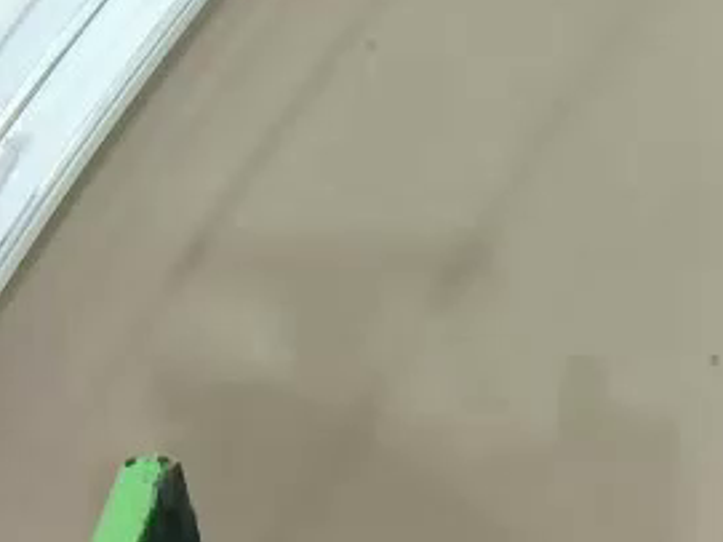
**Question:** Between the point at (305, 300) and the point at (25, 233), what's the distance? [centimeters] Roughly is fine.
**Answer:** 8

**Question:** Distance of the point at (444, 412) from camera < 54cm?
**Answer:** Yes.

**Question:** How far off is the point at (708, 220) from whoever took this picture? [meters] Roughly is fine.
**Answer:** 0.25

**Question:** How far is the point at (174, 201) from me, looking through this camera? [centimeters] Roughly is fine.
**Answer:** 25

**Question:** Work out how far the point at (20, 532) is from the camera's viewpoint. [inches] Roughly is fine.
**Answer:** 10

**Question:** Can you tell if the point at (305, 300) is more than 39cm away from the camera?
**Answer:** No.

